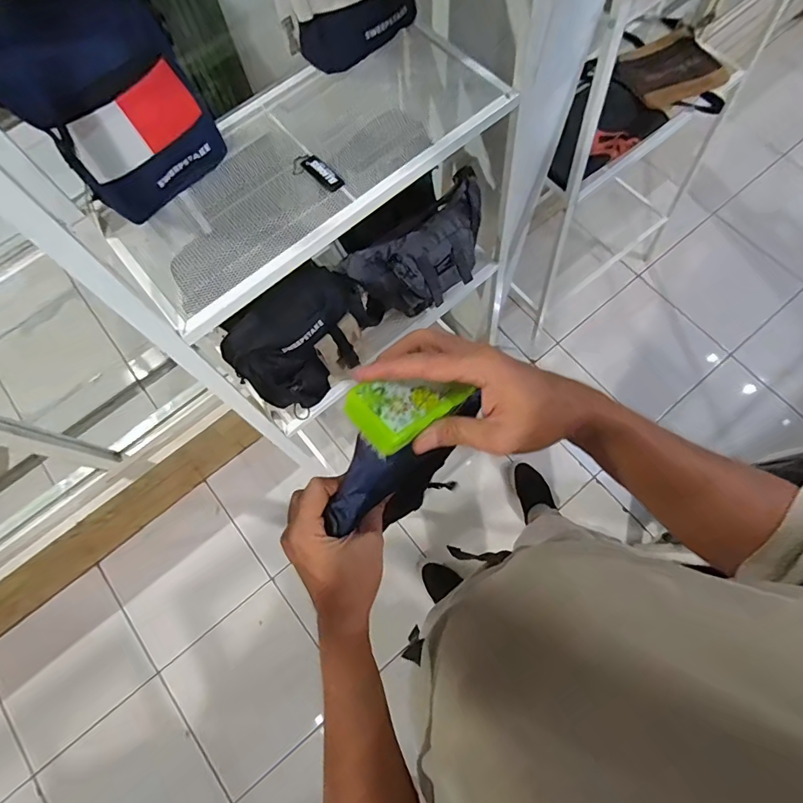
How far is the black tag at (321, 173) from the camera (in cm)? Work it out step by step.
Edges: (304, 157), (340, 189)
Physical size ≈ 6.1 cm
Apparent size = sqrt((340 - 304)^2 + (189 - 157)^2) = 48 px
Focal length ≈ 460 px
Distance from the camera = focal length * physical size / apparent size = 460 * 6.1 / 48 = 58.5 cm
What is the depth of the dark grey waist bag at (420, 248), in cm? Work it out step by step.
Edges: (339, 271), (472, 168)
Physical size ≈ 31.0 cm
Apparent size = sqrt((472 - 339)^2 + (271 - 168)^2) = 168 px
Distance from the camera = focal length * physical size / apparent size = 460 * 31.0 / 168 = 84.9 cm
